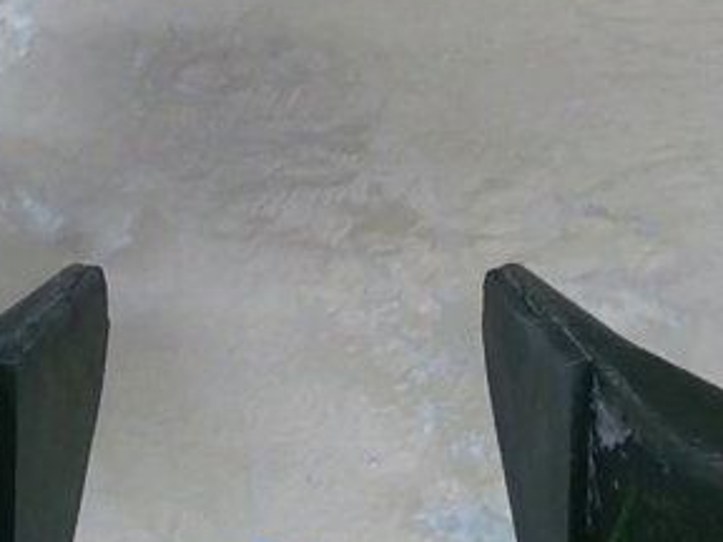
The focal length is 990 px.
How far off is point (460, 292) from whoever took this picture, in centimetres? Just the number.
28.3

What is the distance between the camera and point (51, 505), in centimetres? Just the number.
11.5

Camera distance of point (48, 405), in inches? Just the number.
4.4

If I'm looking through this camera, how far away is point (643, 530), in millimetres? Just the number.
84

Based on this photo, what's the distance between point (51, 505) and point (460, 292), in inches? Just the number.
7.1

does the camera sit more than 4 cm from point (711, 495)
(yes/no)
yes

